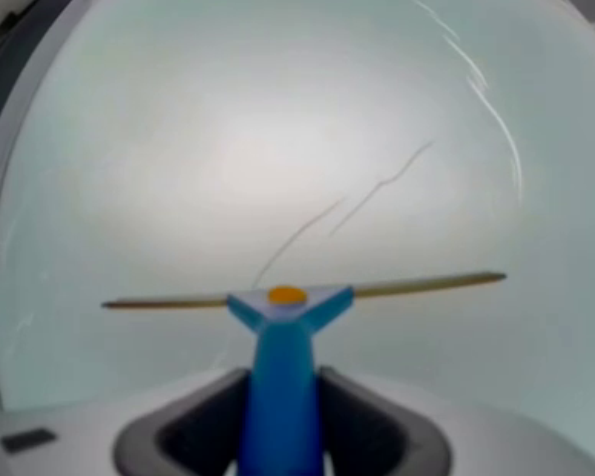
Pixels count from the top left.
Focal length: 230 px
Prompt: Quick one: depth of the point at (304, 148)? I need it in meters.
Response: 0.204 meters

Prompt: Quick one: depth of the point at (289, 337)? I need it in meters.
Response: 0.100 meters

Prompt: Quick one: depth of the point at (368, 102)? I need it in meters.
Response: 0.212 meters

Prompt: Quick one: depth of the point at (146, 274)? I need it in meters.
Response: 0.189 meters

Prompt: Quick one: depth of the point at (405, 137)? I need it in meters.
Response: 0.203 meters

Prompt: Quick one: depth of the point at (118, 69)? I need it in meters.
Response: 0.251 meters

